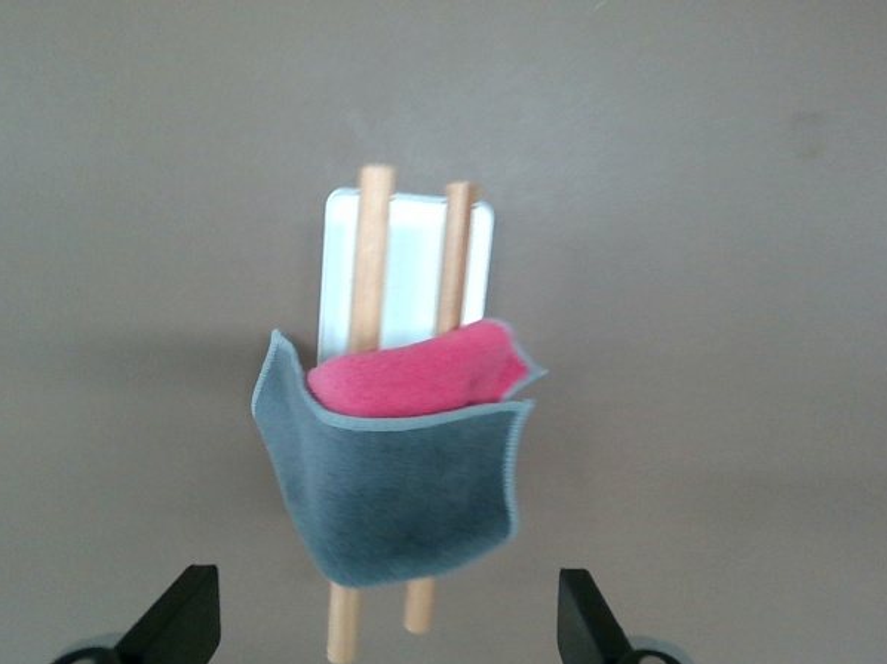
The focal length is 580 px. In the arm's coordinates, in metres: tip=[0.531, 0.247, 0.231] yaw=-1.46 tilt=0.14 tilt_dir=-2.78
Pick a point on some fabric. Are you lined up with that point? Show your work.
Fabric: pixel (395, 500)
Going straight down, the gripper lands at: (397, 449)
Error right in the image ≈ -0.002 m
Error up in the image ≈ -0.025 m
Image right, in the arm's axes = (cos(yaw), sin(yaw)) = (cos(-1.46), sin(-1.46)) = (0.111, -0.994)
Image up, in the arm's axes = (-sin(yaw), cos(yaw)) = (0.994, 0.111)
Move = error right × image right + error up × image up = -0.002 × (0.111, -0.994) + (-0.025) × (0.994, 0.111) = (-0.025, -0.001) m
Target = tip + move = (0.531, 0.247) + (-0.025, -0.001) = (0.506, 0.246) m
Distance to move = √((-0.025)² + (-0.001)²) = 0.025 m
Lined up (within 0.02 m)? 0.025 ≥ 0.02, so no
